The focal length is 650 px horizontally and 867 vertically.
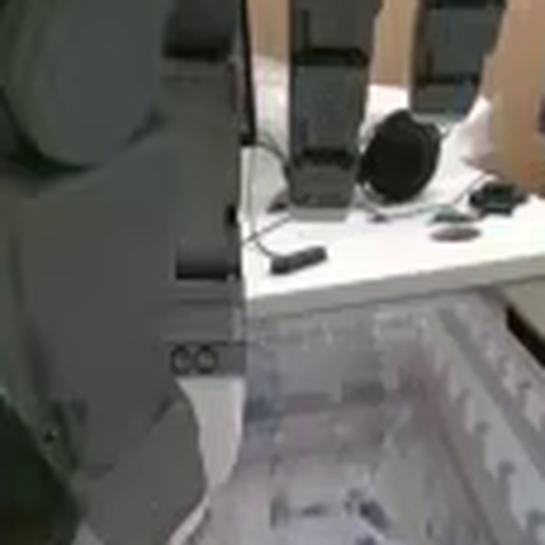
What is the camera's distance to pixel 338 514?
0.930ft

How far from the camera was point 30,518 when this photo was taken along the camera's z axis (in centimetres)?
29.6

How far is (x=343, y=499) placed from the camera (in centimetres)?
29.4

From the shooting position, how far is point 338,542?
0.265 metres

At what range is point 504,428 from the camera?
0.323 m

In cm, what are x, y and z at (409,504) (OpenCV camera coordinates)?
(6.1, 7.8, 28.1)

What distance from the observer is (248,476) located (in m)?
0.328

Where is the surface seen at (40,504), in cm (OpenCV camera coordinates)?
(-10.8, 8.2, 30.5)

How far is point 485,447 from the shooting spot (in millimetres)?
311

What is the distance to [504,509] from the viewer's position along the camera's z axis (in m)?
0.264

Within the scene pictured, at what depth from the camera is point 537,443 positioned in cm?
30.6
